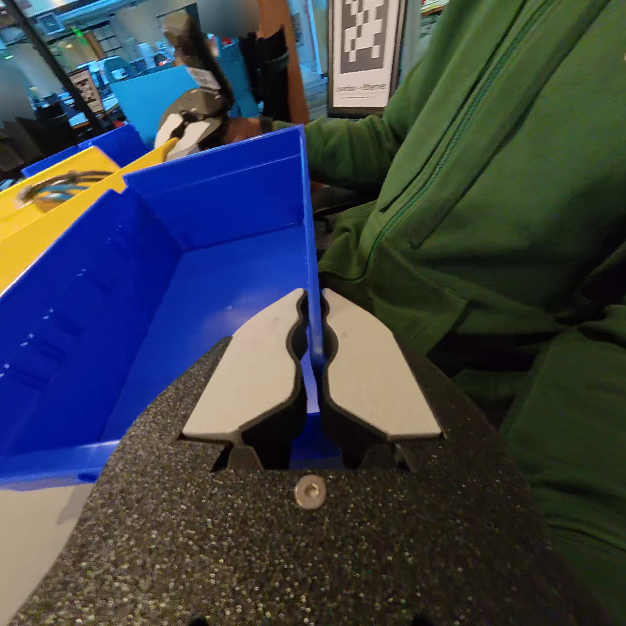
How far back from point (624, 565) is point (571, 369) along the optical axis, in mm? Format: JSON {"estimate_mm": 90}
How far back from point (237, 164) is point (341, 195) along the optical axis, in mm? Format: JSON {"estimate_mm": 248}
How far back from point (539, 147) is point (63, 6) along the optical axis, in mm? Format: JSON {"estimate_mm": 3841}
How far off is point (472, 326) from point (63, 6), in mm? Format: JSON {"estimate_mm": 7267}
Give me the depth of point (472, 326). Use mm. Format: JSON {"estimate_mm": 283}
